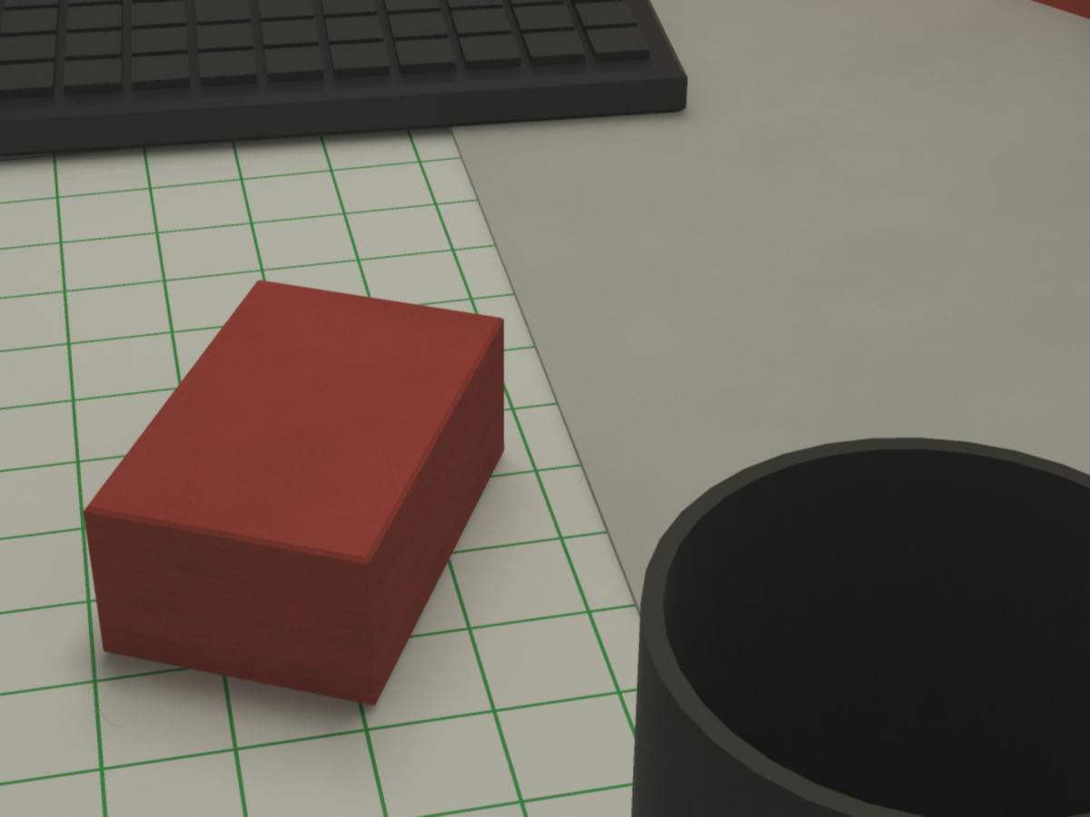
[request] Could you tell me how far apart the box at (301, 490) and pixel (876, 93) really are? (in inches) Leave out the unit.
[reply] 11.4
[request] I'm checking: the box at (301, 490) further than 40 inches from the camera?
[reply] No.
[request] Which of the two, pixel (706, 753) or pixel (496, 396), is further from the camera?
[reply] pixel (496, 396)
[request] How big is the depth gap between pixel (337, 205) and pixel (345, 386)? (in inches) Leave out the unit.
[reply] 5.4
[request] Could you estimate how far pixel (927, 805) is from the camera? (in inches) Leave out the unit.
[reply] 14.1
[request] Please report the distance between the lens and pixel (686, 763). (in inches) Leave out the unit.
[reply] 10.8
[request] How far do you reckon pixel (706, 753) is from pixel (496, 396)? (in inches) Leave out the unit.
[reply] 8.1
